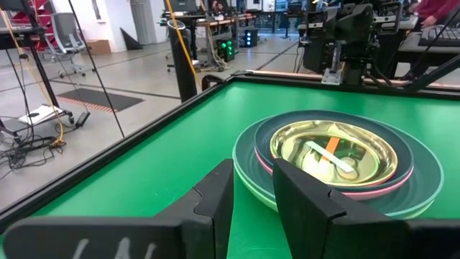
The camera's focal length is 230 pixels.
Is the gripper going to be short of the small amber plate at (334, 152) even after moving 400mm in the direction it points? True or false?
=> False.
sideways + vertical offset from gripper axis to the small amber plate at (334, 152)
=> In the tool frame, pointing the fingers straight at the small amber plate at (334, 152) calls for a shift of 134mm to the right and 84mm down.
